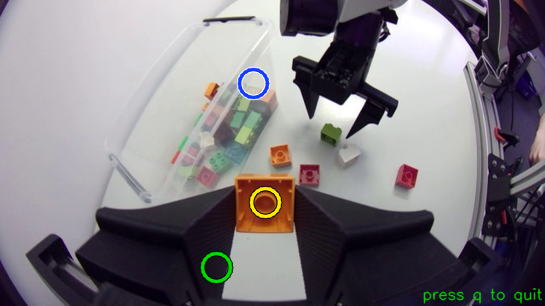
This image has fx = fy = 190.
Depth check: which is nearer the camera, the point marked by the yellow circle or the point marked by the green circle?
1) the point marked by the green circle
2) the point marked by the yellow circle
1
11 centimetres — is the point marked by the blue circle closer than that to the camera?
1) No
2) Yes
1
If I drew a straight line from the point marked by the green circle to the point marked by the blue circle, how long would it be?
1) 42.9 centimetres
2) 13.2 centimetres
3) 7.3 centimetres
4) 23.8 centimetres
4
